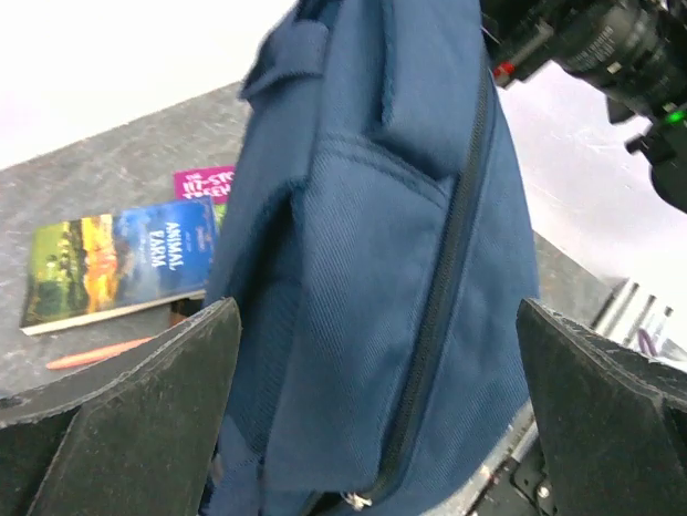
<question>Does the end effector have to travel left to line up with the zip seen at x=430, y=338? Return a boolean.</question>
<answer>False</answer>
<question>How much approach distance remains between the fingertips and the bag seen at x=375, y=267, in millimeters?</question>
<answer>About 18 mm</answer>
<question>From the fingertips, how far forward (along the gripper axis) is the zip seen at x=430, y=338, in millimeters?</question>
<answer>About 13 mm</answer>
